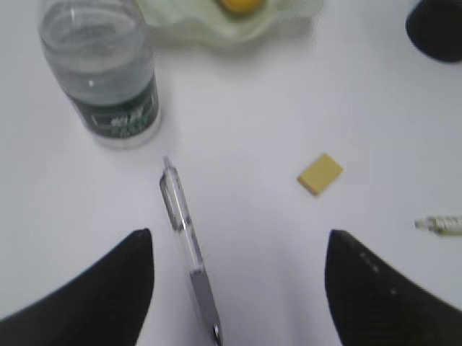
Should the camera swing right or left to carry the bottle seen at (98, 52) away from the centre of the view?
Right.

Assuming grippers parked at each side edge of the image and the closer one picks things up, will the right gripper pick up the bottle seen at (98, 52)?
No.

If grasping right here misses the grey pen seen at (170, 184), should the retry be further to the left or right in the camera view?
Left.

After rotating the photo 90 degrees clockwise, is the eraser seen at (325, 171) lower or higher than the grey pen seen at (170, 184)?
Lower.

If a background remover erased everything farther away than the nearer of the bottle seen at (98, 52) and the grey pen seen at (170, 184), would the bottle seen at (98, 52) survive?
Yes.

